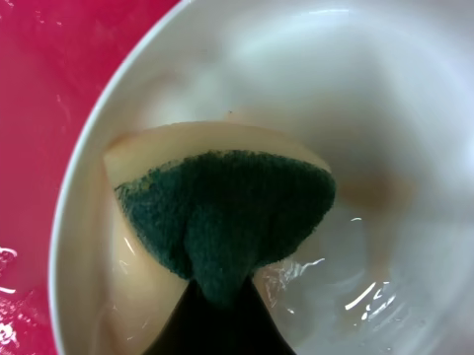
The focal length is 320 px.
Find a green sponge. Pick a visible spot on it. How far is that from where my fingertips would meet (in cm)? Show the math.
Where the fingertips would meet: at (219, 291), depth: about 9.5 cm
Green sponge: at (225, 207), depth: about 8.0 cm
Ahead = object depth - fingertip depth = 8.0 - 9.5 = -1.5 cm
Right of the fingertips: about 0.2 cm
Down from the fingertips: about -2.6 cm
Straight-line distance = sqrt(ahead^2 + right^2 + down^2) = sqrt((-1.5)^2 + 0.2^2 + (-2.6)^2) = 3.0 cm
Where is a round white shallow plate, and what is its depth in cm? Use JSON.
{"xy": [394, 80], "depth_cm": 10.5}
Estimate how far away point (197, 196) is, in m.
0.08
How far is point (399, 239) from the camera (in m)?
0.12
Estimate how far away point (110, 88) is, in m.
0.09
